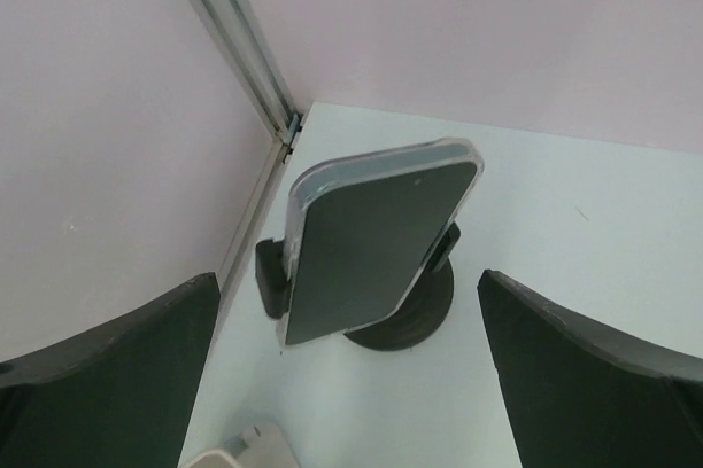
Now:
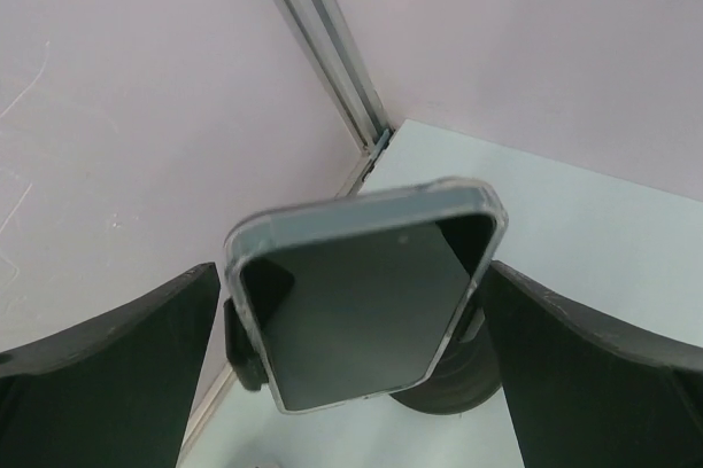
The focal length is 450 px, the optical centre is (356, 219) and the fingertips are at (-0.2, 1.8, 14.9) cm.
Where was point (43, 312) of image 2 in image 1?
[14, 325]
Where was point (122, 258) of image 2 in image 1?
[83, 261]
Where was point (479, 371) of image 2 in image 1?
[428, 307]
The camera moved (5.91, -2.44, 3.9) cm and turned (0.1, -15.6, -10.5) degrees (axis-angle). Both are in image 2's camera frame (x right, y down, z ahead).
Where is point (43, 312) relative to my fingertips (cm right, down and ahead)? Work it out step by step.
Same point in image 1: (14, 325)
Lens distortion: small
With the camera's turn undone = (14, 325) rotated by (-0.1, 15.6, 10.5) degrees = (166, 266)
Disparity in x = 166 - 43 = 123 px
Pixels from centre = 166 - 356 = -190 px
Depth = (focal length × move right - pixels from centre × move ahead) / disparity = (450 × 5.91 - (-190) × 3.9) / 123 = (2659.5 - (-741)) / 123 = 3400.5 / 123 = 27.6 cm
Right of the camera ≈ -19.5 cm
Down from the camera ≈ 5.8 cm
Offset = (right, down, depth) - fingertips = (-19.5, 5.8, 27.6) - (-0.2, 1.8, 14.9) = (-19.3, 4.0, 12.7) cm
Between the fingers? no
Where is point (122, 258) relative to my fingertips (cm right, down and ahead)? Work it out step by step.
Same point in image 1: (83, 261)
Lens distortion: small
With the camera's turn undone = (83, 261) rotated by (-0.1, 15.6, 10.5) degrees = (227, 223)
Disparity in x = 227 - 122 = 105 px
Pixels from centre = 227 - 356 = -129 px
Depth = (focal length × move right - pixels from centre × move ahead) / disparity = (450 × 5.91 - (-129) × 3.9) / 105 = (2659.5 - (-503.1)) / 105 = 3162.6 / 105 = 30.1 cm
Right of the camera ≈ -15.8 cm
Down from the camera ≈ 2.7 cm
Offset = (right, down, depth) - fingertips = (-15.8, 2.7, 30.1) - (-0.2, 1.8, 14.9) = (-15.6, 0.9, 15.2) cm
Between the fingers? no
